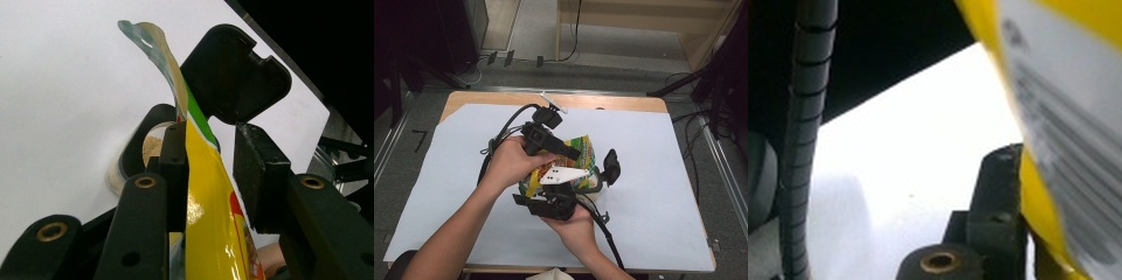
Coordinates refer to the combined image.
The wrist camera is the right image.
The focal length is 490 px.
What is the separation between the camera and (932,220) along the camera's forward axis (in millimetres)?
287

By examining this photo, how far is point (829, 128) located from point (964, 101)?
0.380 ft

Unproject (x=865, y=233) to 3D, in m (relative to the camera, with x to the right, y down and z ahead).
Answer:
(-0.040, 0.057, 0.306)

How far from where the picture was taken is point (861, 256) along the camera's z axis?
0.294 metres

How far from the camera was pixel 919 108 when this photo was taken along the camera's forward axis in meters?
0.376

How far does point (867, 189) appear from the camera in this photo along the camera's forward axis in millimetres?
336

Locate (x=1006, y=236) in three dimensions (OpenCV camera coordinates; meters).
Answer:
(0.013, 0.017, 0.084)

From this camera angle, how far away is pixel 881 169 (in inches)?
13.58

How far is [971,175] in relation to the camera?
30.0 centimetres

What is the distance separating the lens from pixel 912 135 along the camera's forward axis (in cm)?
35.5

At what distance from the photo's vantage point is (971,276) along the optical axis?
6.9 centimetres

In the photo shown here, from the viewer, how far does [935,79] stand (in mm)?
397

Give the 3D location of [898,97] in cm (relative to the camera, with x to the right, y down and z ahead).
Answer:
(-2.6, -3.3, 40.0)
